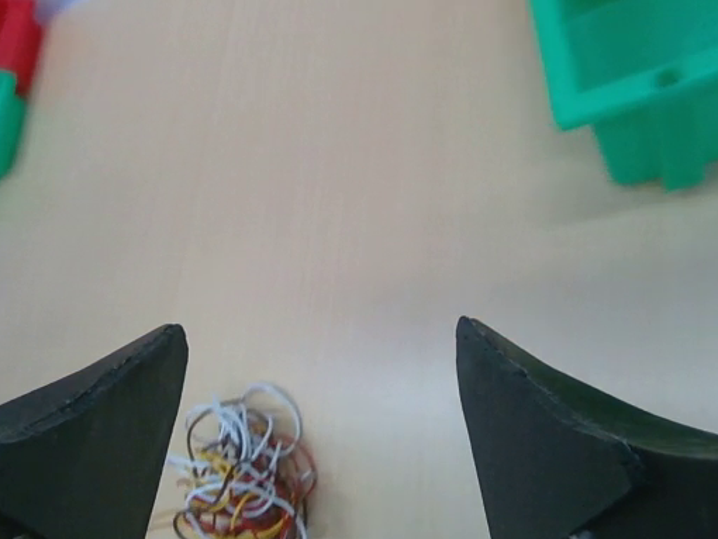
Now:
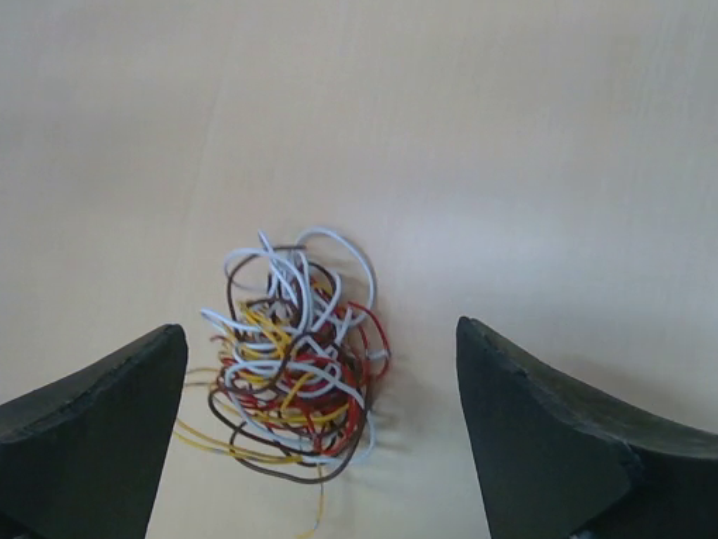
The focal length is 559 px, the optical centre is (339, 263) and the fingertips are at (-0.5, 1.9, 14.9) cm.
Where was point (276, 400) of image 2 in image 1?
[228, 523]
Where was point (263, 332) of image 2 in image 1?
[214, 466]
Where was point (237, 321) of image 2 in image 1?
[194, 461]
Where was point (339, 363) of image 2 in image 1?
[275, 484]
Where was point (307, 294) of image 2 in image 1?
[245, 433]
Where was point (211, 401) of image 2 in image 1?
[178, 530]
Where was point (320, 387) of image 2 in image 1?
[261, 506]
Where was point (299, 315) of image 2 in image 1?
[240, 450]
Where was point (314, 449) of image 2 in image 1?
out of view
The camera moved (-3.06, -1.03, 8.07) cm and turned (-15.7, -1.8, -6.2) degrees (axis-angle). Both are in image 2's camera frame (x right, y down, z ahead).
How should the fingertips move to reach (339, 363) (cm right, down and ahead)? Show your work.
Same point in image 1: (275, 484)
Lens distortion: small
With the camera's turn undone = (275, 484) rotated by (15.7, 1.8, 6.2) degrees = (282, 314)
Parallax in x = 282 - 339 = -57 px
Pixels from centre = 282 - 339 = -57 px
Depth = (focal length × move right - pixels from centre × move ahead) / parallax = (559 × (-3.06) - (-57) × 8.07) / (-57) = (-1710.54 - (-459.99)) / (-57) = -1250.55 / (-57) = 21.9 cm
Right of the camera = (x - centre x) × depth / focal length = (339 - 339) × 21.9 / 559 = 0.0 cm
Down from the camera = (y - centre y) × depth / focal length = (363 - 263) × 21.9 / 559 = 3.9 cm
From the fingertips = (right, down, depth) - fingertips = (0.0, 3.9, 21.9) - (-0.5, 1.9, 14.9) = (0.5, 2.0, 7.0) cm
Between the fingers? no
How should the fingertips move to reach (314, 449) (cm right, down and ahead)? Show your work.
Same point in image 1: out of view, so can't triangulate
Depth by eye ≈ 22.5 cm
Right of the camera = (x - centre x) × depth / focal length = (314 - 339) × 22.5 / 559 = -1.0 cm
Down from the camera = (y - centre y) × depth / focal length = (449 - 263) × 22.5 / 559 = 7.5 cm
From the fingertips = (right, down, depth) - fingertips = (-1.0, 7.5, 22.5) - (-0.5, 1.9, 14.9) = (-0.5, 5.6, 7.6) cm
Between the fingers? no
